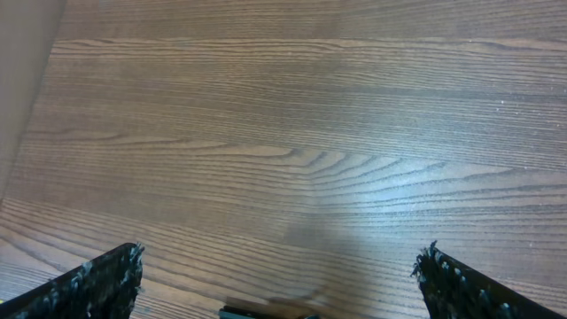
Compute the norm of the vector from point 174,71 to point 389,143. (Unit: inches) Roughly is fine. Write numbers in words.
Thirteen inches.
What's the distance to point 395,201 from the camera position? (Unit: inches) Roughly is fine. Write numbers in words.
Thirteen inches.
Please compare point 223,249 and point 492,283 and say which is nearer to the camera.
Point 492,283.
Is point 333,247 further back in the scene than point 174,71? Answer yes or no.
No.
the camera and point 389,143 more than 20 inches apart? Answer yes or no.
No.
